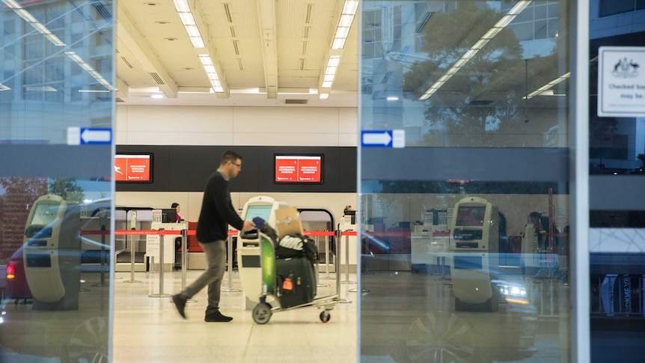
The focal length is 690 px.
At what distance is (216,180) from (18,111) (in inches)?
103

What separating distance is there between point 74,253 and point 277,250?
2.92 meters

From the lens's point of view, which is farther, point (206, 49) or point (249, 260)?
point (206, 49)

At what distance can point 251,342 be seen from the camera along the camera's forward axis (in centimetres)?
568

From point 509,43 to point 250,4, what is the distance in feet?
15.8

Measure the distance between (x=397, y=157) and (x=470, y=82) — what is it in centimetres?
60

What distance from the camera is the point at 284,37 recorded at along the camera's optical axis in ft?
31.7

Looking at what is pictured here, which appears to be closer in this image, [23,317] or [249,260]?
[23,317]

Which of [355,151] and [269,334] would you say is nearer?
[269,334]

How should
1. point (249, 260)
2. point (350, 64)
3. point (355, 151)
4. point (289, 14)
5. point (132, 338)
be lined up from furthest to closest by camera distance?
point (355, 151)
point (350, 64)
point (289, 14)
point (249, 260)
point (132, 338)

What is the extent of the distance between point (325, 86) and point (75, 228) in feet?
30.4

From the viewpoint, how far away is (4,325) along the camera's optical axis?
3920 mm

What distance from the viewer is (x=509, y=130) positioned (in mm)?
3844

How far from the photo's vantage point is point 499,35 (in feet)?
12.7

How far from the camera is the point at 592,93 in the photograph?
12.4 ft

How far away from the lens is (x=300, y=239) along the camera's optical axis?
6.58 meters

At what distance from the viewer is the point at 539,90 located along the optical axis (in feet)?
12.7

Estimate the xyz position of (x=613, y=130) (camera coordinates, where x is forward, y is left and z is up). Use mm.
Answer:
(3812, -1620, 283)

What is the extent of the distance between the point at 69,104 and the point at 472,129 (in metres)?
2.24

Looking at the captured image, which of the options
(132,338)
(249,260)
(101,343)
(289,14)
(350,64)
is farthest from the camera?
(350,64)

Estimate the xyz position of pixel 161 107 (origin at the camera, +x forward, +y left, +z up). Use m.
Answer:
(15.23, 3.56, 1.64)

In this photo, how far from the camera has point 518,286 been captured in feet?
12.8

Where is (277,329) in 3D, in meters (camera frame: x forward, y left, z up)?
(6.38, 0.42, -1.38)
